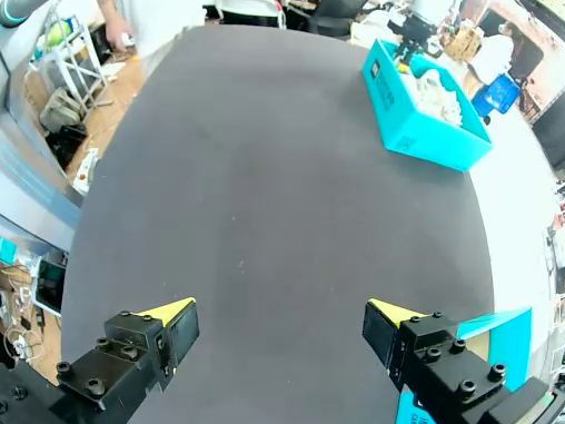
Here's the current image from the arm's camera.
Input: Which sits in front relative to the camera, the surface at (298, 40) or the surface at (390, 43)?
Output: the surface at (390, 43)
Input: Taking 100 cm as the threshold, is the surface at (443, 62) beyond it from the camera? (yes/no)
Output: yes
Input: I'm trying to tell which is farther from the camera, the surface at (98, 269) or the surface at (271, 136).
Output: the surface at (271, 136)
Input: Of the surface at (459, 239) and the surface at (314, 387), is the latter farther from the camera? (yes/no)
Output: no
